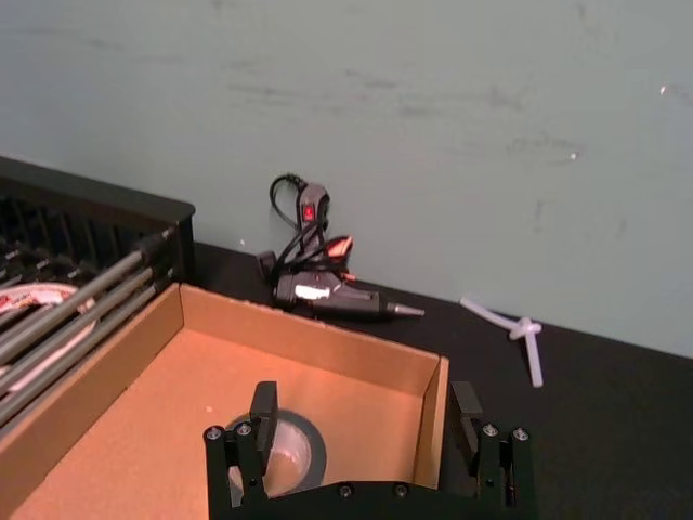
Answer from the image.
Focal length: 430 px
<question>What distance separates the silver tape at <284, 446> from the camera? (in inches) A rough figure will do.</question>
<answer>10 in</answer>
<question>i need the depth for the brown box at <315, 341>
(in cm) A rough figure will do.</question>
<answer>30 cm</answer>
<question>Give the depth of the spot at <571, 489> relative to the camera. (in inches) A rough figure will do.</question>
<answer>10 in</answer>
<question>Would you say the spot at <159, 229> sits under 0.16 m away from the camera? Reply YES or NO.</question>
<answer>NO</answer>
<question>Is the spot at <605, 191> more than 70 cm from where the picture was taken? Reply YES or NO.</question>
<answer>NO</answer>
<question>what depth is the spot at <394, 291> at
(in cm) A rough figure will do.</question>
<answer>40 cm</answer>
